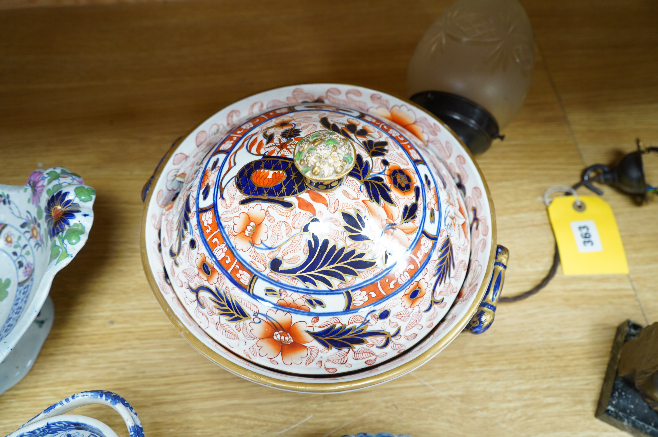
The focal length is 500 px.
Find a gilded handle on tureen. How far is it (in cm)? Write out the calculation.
Position in the image: (490, 294)
Endpoints: (477, 333), (506, 248)
Apparent span = sqrt((506 - 477)^2 + (333 - 248)^2) = 90 px
Actual span: about 7.1 cm
Distance from the camera = focal length * actual span / apparent span = 500 * 7.1 / 90 = 39.4 cm
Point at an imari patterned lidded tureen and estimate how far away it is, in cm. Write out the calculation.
Position in the image: (319, 236)
Endpoints: (143, 239), (490, 231)
Apparent span = sqrt((490 - 143)^2 + (239 - 231)^2) = 347 px
Actual span: about 25.2 cm
Distance from the camera = focal length * actual span / apparent span = 500 * 25.2 / 347 = 36.3 cm
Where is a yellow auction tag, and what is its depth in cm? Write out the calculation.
Position in the image: (587, 236)
Endpoints: (559, 196), (612, 273)
Apparent span = sqrt((612 - 559)^2 + (273 - 196)^2) = 93 px
Actual span: about 10.1 cm
Distance from the camera = focal length * actual span / apparent span = 500 * 10.1 / 93 = 54.3 cm
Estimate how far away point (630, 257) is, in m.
0.53
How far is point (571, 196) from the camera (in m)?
0.55
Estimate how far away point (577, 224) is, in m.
0.54
